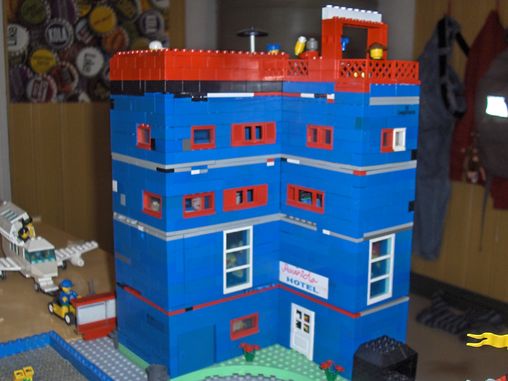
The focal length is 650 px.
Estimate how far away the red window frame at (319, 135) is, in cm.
54.7
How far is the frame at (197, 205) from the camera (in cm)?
54.1
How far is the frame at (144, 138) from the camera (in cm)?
53.8
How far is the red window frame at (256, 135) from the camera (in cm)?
56.3
